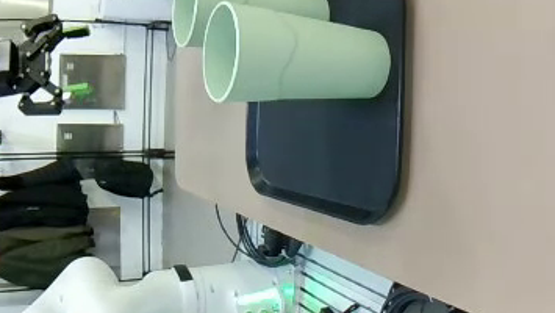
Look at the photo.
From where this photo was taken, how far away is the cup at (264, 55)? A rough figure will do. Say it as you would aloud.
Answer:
four hundred forty-eight millimetres
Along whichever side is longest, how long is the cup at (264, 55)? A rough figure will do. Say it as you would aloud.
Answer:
one hundred seventy-one millimetres
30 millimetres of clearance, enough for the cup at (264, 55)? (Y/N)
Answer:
N
